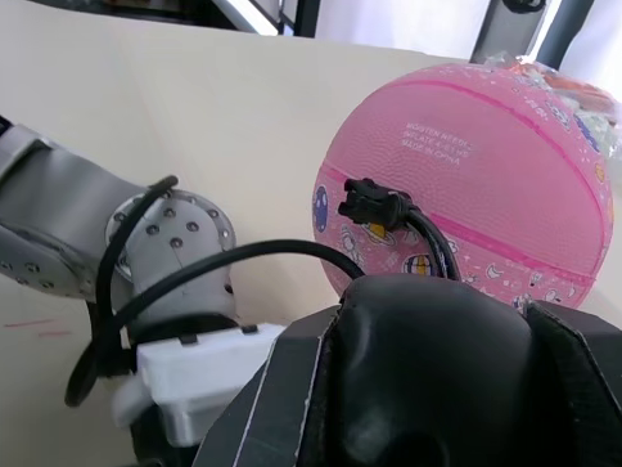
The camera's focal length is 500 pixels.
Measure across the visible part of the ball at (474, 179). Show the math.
Actual span ≈ 16.3 cm
Endpoints: (329, 147), (611, 211)
Span in pixels = sqrt((611 - 329)^2 + (211 - 147)^2) = 289 px
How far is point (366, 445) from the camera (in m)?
0.067
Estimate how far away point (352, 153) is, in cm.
27.8
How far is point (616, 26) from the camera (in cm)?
91.3
